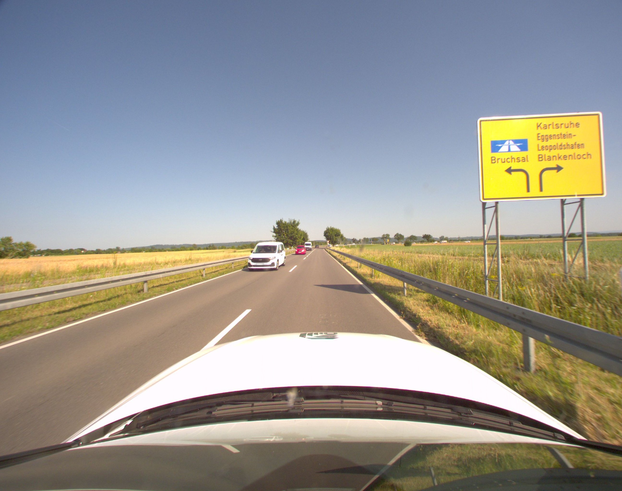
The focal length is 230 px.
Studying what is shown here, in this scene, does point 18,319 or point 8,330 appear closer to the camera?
point 8,330

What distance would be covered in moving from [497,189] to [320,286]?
587 cm

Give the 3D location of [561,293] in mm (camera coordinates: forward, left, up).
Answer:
(4601, -4857, -954)

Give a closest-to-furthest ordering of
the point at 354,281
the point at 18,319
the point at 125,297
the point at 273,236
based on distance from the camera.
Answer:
the point at 18,319, the point at 125,297, the point at 354,281, the point at 273,236

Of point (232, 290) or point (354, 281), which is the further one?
point (354, 281)

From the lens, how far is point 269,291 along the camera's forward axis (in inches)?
304

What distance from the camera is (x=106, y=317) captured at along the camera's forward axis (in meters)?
5.22

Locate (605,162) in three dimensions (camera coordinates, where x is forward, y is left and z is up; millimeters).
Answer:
(4711, -5869, 1630)

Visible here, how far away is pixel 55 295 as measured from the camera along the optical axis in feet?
16.8

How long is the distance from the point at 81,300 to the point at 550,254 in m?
18.5

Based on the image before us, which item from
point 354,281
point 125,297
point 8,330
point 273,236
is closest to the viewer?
point 8,330

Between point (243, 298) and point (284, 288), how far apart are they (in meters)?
1.84

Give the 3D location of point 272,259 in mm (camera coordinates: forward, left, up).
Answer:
(14834, 2755, -932)

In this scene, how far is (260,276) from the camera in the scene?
11753 mm

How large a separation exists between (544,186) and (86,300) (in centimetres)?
1247

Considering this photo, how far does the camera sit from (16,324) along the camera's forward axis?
4.67m

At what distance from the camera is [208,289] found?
27.8 feet

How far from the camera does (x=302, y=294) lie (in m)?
7.13

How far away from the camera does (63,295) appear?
5.26 meters

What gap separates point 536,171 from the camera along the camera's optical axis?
16.1 ft

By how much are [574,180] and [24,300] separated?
1140 cm

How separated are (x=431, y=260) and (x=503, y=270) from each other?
443cm
